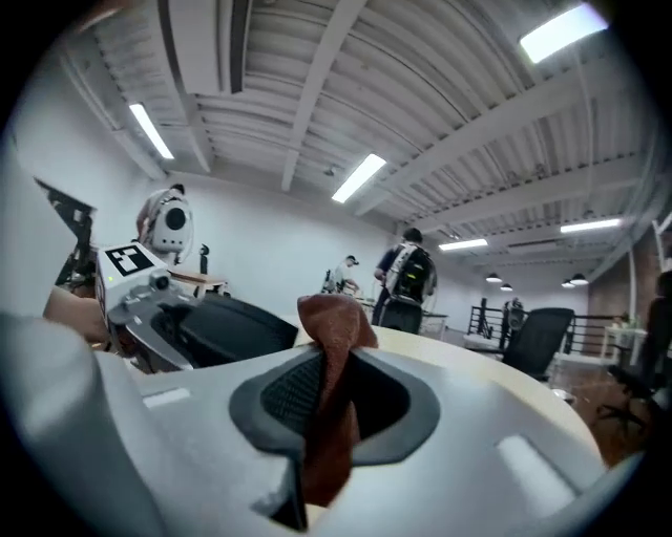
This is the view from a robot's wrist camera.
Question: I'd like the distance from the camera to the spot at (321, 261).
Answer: 3.43 m

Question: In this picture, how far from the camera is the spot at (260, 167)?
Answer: 2.83 m

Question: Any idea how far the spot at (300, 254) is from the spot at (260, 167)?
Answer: 2.09 m

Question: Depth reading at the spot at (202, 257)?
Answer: 2.11 m

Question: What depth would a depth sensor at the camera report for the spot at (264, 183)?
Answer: 2.98 m

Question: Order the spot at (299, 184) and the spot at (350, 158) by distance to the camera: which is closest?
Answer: the spot at (350, 158)

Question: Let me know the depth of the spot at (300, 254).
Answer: 3.27 m

